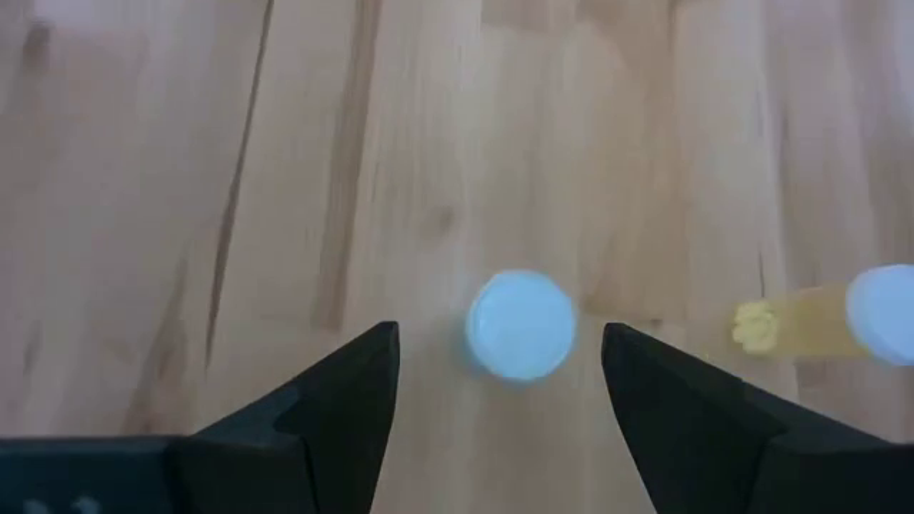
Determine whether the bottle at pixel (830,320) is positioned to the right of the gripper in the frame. Yes.
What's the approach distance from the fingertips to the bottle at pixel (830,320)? Approximately 1.0 inches.
